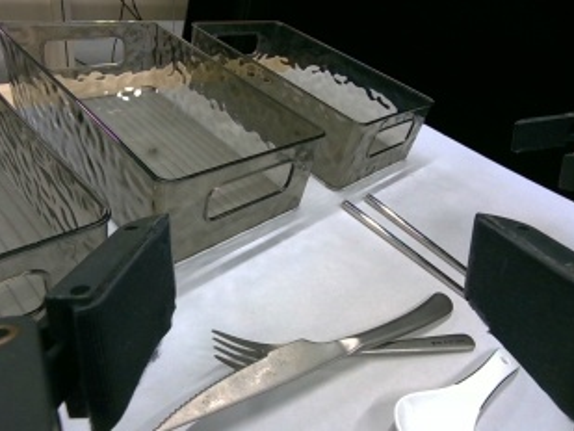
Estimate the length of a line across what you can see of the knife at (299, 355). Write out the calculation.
Real span ≈ 1.8 cm
Endpoints: (293, 341), (306, 372)
Apparent span = √((306 − 293)² + (372 − 341)²) = 34 px
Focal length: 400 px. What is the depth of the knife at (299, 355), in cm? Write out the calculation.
Depth = focal length × real span ÷ apparent span = 400 × 1.8 ÷ 34 = 21.2 cm
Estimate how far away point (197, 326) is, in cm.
24.9
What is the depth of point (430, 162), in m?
0.510
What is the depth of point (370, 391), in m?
0.242
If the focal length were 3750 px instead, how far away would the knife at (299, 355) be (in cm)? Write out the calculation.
Depth = focal length × real span ÷ apparent span = 3750 × 1.8 ÷ 34 = 198.5 cm
